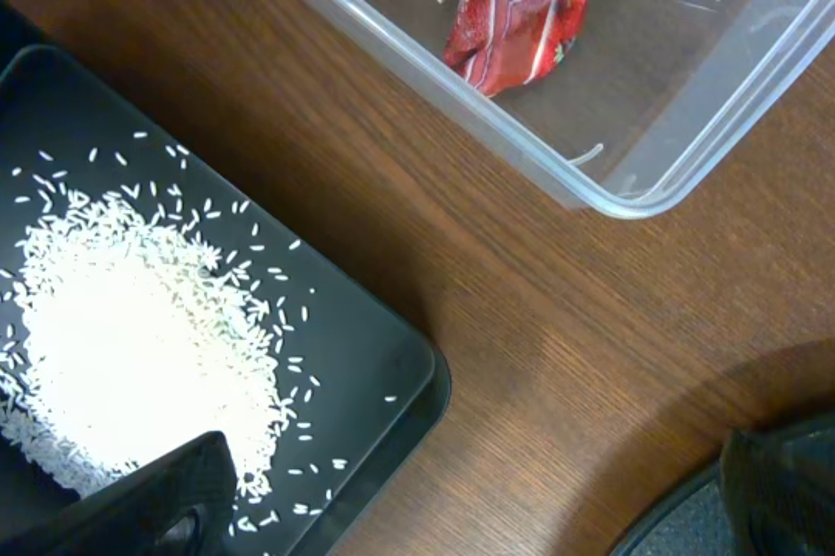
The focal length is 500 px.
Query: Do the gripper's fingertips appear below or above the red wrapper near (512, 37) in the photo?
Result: below
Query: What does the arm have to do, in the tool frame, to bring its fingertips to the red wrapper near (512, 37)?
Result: 1.4 cm to the right, 7.1 cm up, 16.9 cm forward
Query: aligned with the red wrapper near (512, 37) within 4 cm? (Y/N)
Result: N
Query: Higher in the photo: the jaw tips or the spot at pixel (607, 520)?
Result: the jaw tips
